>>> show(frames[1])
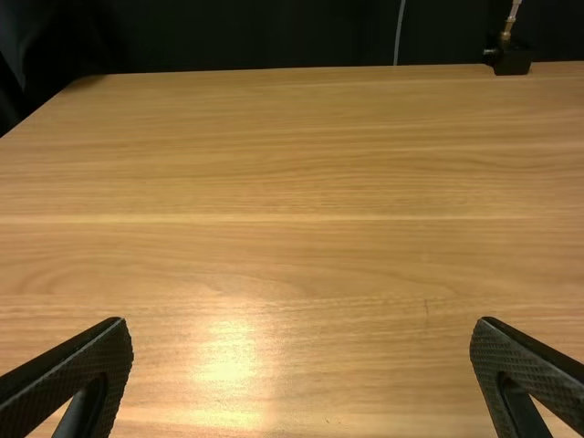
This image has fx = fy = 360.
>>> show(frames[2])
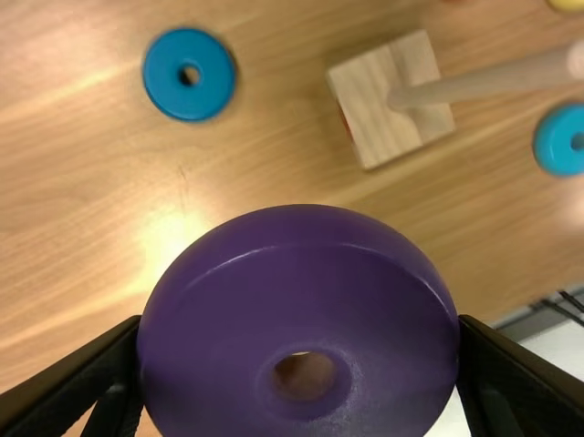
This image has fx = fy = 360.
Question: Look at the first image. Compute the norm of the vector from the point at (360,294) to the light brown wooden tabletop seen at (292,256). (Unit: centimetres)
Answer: 6.1

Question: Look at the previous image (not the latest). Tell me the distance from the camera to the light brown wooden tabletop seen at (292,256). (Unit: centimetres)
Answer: 28.2

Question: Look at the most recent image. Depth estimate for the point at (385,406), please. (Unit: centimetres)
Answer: 8.2

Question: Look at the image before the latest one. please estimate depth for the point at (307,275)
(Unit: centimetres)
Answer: 26.6

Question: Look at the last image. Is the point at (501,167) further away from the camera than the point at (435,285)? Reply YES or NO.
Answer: YES.

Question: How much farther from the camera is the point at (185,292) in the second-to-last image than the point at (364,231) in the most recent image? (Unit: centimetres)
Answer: 18.9

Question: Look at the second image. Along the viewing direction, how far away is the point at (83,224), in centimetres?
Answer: 29.1

